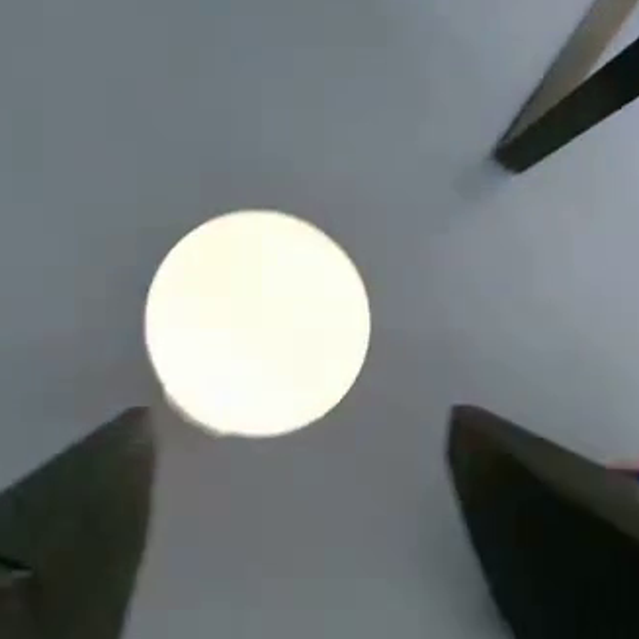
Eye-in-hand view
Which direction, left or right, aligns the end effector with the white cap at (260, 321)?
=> Left.
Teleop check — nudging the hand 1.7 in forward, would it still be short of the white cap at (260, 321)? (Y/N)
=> N.
